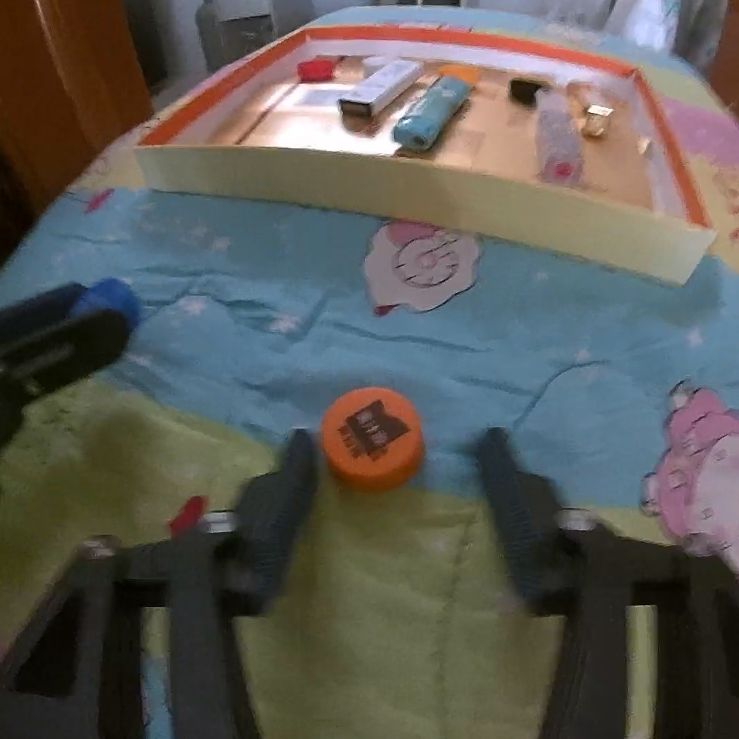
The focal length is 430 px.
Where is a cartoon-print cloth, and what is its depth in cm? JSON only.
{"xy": [705, 412], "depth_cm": 12.7}
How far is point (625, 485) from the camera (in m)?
0.116
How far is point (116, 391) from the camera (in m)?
0.141
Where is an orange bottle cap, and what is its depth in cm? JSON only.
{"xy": [372, 441], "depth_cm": 11.7}
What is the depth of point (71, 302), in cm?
12.0
